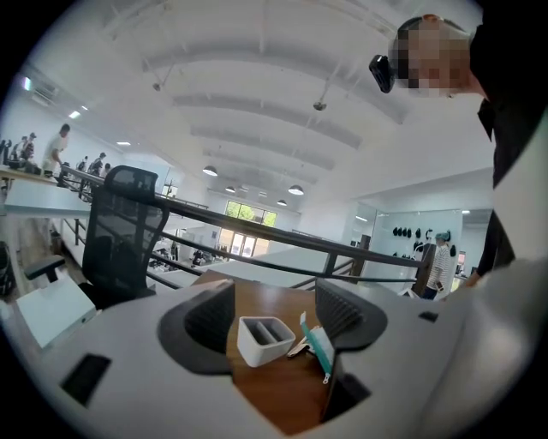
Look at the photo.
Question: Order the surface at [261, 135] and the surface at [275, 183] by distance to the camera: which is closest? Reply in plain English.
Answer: The surface at [261, 135] sits closer.

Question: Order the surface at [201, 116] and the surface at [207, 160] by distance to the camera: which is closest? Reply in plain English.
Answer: The surface at [201, 116] sits closer.

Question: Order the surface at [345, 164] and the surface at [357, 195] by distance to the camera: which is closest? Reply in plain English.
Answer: The surface at [357, 195] sits closer.

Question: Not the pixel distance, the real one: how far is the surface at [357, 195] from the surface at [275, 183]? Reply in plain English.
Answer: It comes to 4.31m.

